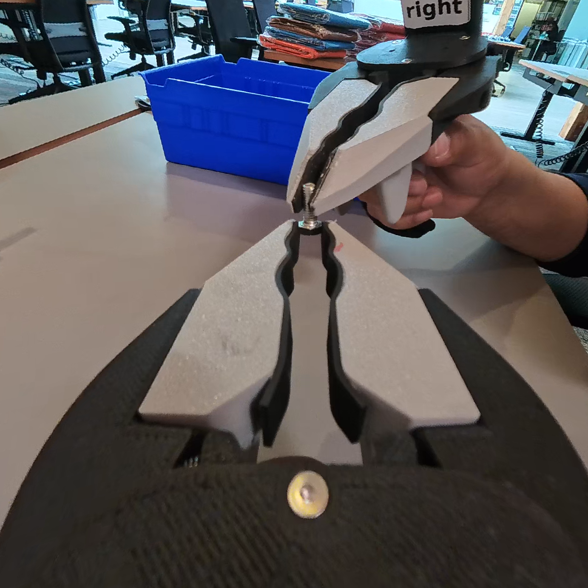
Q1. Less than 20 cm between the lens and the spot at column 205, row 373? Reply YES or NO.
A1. YES

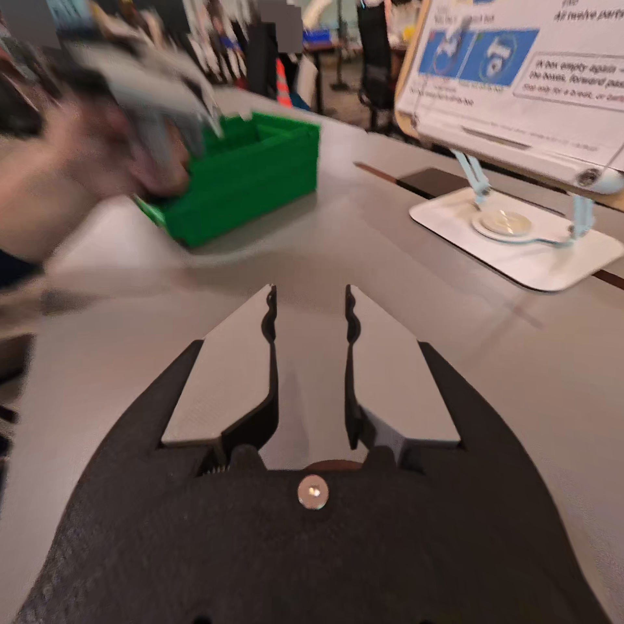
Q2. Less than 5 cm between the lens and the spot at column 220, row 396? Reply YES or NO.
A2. NO

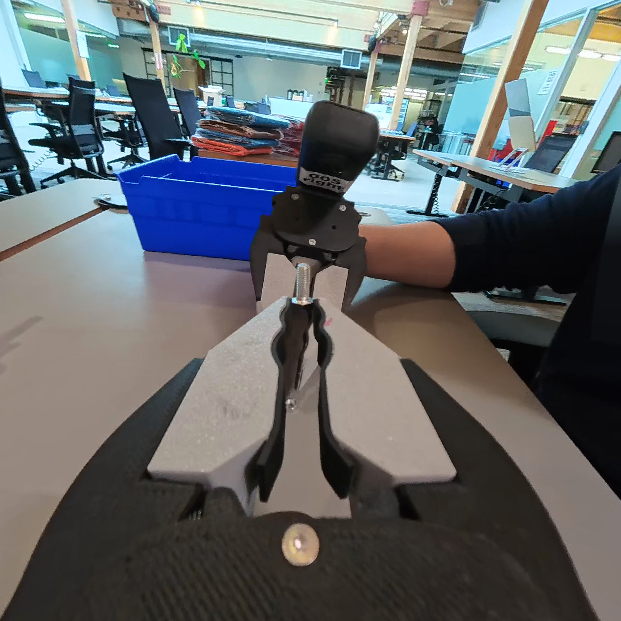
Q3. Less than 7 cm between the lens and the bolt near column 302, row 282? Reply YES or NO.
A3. NO

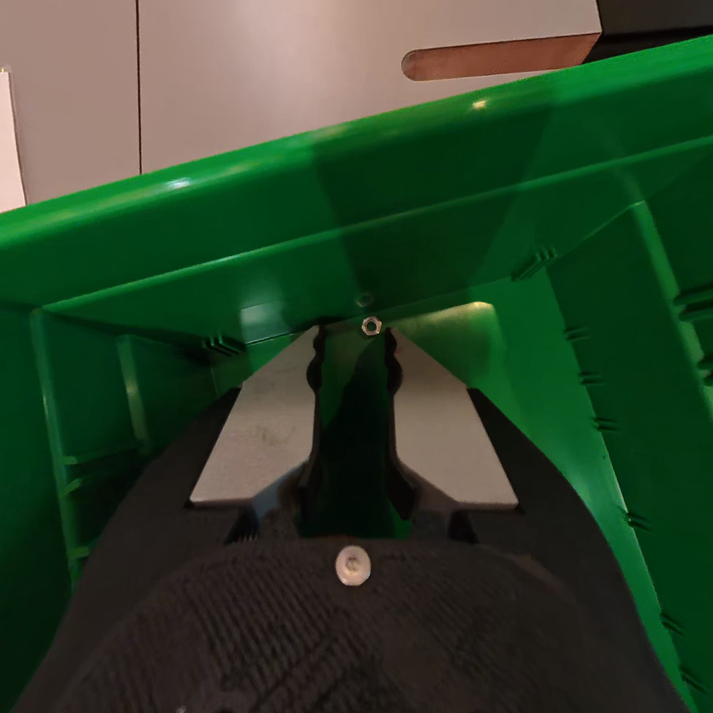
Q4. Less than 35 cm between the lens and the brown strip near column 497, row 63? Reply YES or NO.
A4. YES

